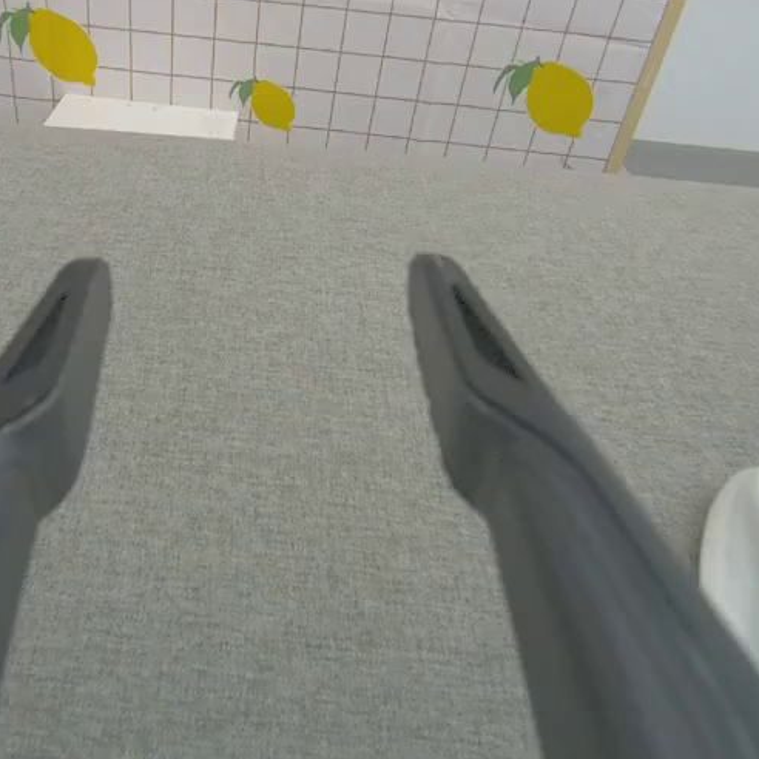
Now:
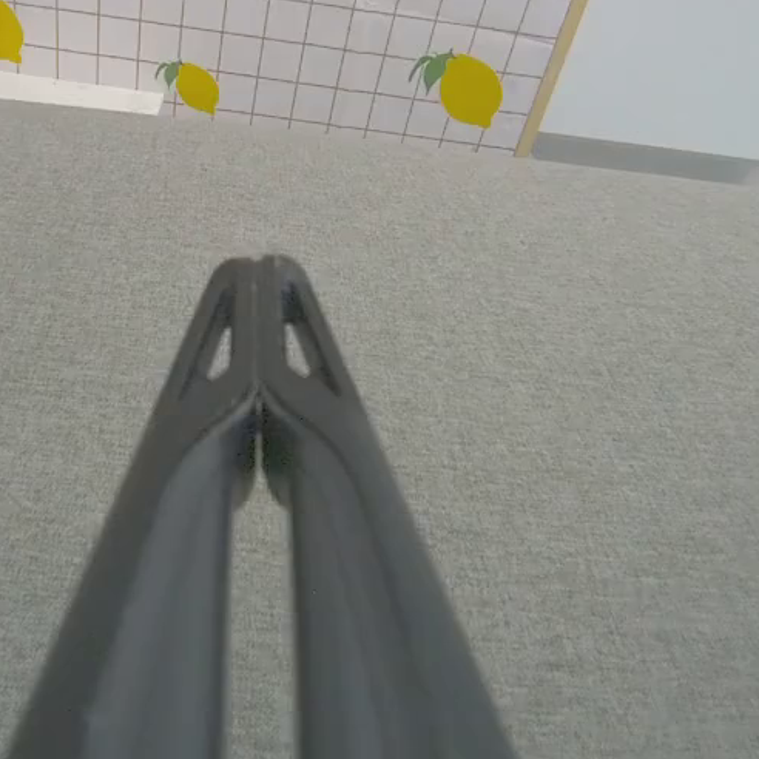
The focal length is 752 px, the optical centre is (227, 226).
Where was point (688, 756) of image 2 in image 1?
out of view
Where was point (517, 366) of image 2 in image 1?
[700, 426]
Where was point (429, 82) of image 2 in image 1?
[515, 92]
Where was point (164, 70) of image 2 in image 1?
[238, 88]
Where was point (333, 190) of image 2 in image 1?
[461, 223]
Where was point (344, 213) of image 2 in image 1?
[478, 249]
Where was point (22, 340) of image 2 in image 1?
[154, 404]
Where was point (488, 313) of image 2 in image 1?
[656, 363]
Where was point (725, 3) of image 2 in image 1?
out of view
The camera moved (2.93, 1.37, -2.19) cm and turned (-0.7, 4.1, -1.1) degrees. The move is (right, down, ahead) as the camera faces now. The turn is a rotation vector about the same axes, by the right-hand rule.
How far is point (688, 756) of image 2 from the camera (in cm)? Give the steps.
Match in image 1: out of view, so can't triangulate
Depth ≈ 17.5 cm
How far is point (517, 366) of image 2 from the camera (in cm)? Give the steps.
Match in image 1: (700, 426)
Lens distortion: too large to triangulate
Depth ≈ 27.6 cm
